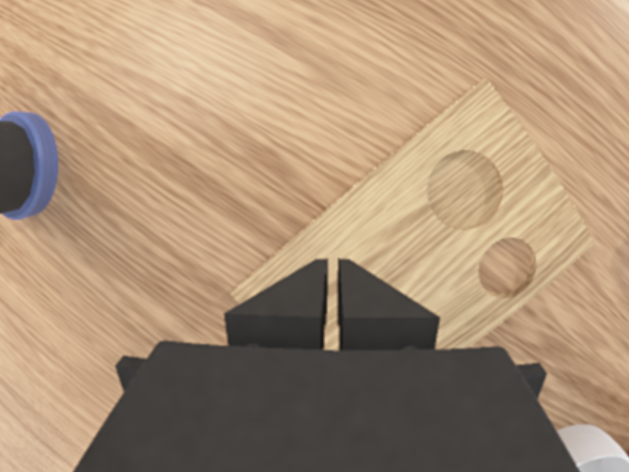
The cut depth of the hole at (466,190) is 0.8 centimetres.
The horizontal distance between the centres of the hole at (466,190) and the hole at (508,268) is 5.8 centimetres.
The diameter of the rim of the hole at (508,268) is 4.1 centimetres.
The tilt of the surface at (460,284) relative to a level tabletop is 0 degrees.
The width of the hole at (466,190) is 4.8 centimetres.
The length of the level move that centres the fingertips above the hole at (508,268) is 10.6 centimetres.
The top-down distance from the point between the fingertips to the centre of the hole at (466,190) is 7.8 centimetres.
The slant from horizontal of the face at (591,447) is 88 degrees.
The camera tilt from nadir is 15 degrees.
